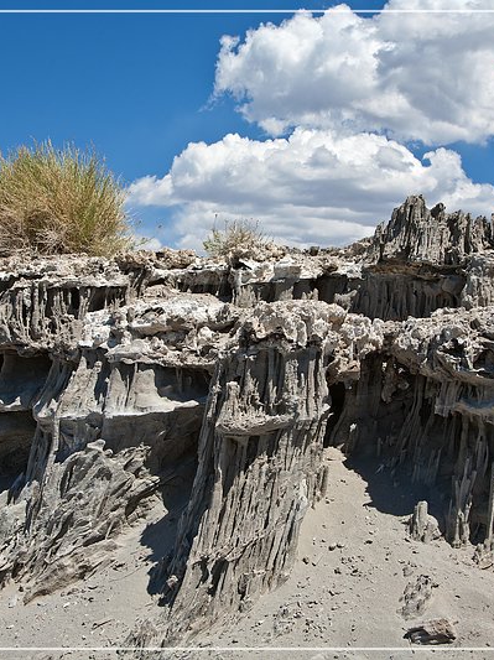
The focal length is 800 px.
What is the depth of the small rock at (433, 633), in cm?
509.8
